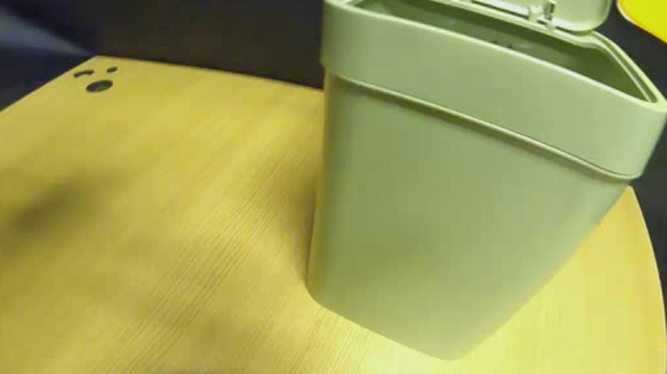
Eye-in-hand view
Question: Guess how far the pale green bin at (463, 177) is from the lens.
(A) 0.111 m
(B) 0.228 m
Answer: (B)

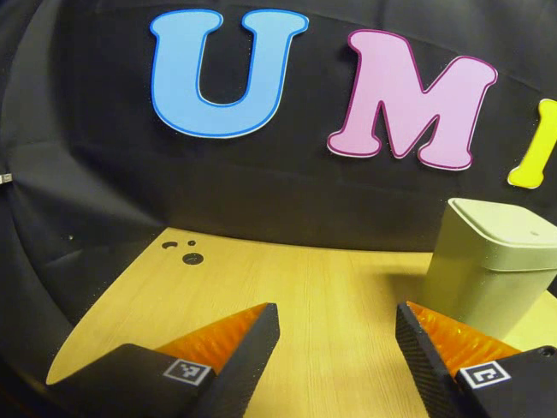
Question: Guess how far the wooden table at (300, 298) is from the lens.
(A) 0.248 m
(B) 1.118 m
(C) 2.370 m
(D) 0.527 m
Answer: (D)

